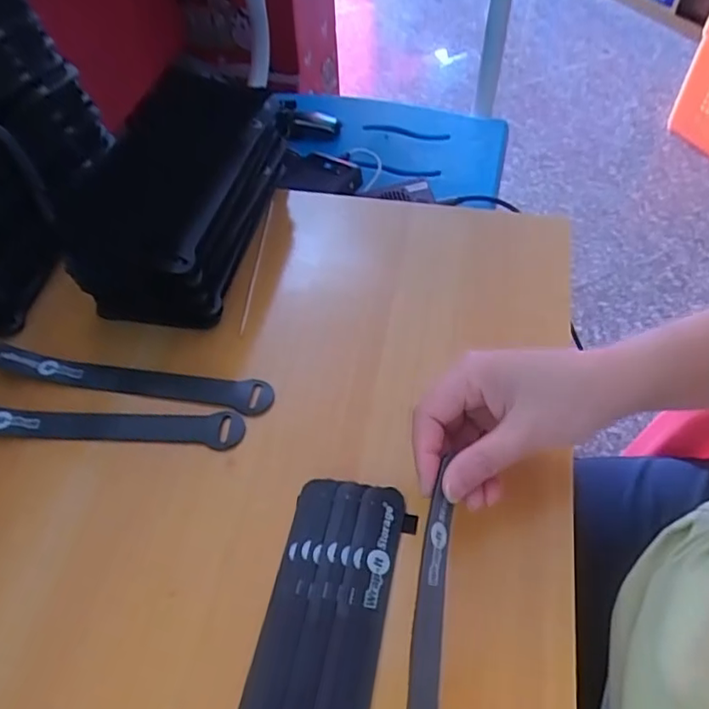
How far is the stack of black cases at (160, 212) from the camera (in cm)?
45.5
